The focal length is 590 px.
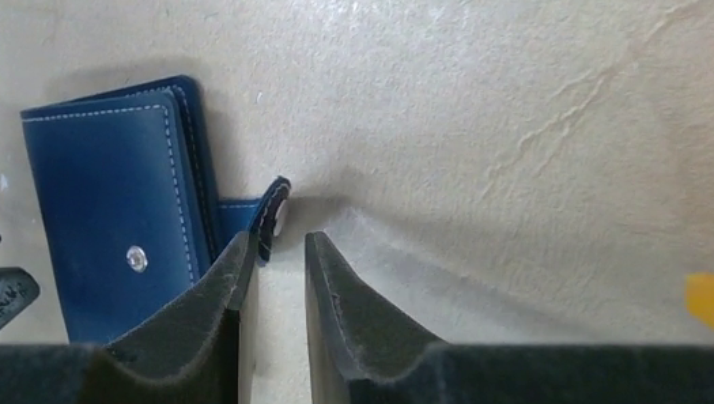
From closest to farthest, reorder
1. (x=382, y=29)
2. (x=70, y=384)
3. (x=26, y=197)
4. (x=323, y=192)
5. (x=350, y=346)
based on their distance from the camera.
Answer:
1. (x=70, y=384)
2. (x=350, y=346)
3. (x=382, y=29)
4. (x=323, y=192)
5. (x=26, y=197)

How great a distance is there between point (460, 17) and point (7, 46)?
176 mm

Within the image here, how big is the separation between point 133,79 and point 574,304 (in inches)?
5.88

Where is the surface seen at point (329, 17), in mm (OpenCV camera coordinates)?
(-8, -50, 157)

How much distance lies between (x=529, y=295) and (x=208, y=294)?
8.9 cm

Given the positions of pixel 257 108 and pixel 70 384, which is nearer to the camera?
pixel 70 384

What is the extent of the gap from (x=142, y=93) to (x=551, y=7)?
0.11m

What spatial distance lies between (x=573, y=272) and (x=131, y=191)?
0.13 metres

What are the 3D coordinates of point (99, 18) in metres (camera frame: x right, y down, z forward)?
(-0.088, -0.063, 0.190)

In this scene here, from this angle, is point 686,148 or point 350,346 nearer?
point 350,346

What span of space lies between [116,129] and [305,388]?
104mm

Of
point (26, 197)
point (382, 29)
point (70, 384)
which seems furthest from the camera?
point (26, 197)

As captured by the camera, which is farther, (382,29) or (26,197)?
(26,197)

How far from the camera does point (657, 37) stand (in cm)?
12.9

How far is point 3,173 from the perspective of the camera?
23.4 centimetres

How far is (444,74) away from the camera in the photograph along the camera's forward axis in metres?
0.15

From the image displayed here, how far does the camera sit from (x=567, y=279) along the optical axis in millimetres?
151

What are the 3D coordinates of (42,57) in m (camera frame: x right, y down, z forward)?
(-0.118, -0.054, 0.207)

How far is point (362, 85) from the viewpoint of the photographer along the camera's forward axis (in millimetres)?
159

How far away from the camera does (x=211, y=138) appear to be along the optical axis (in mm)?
184

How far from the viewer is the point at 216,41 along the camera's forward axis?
17.4cm

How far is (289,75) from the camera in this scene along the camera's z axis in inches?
6.57

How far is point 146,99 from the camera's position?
170 millimetres
